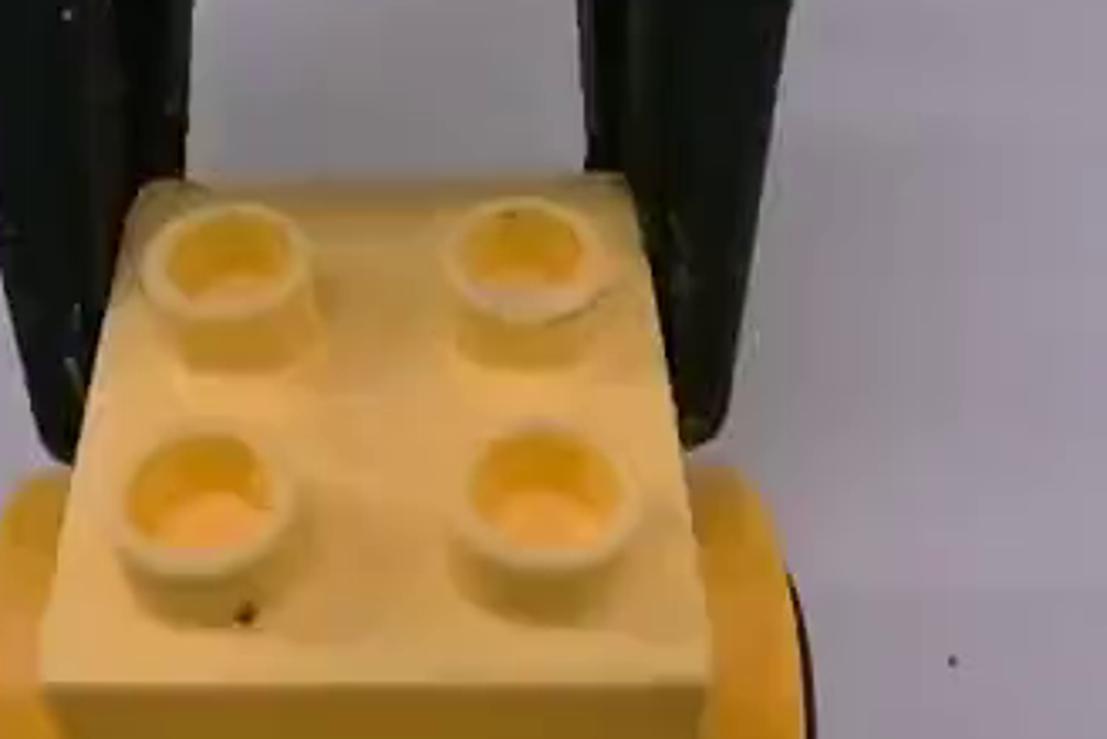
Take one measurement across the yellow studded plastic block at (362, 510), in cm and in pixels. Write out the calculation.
Physical span ~ 3.3 cm
Edge pixels: (66, 514), (687, 506)
Span in pixels = sqrt((687 - 66)**2 + (514 - 506)**2) = 621 px
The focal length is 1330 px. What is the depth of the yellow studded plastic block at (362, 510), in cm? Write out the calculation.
Distance = focal length * physical span / span in pixels = 1330 * 3.3 / 621 = 7.1 cm
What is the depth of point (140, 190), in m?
0.09
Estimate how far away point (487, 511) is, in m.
0.07
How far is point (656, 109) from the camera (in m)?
0.08
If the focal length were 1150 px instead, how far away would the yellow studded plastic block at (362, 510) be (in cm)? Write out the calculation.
Distance = focal length * physical span / span in pixels = 1150 * 3.3 / 621 = 6.1 cm
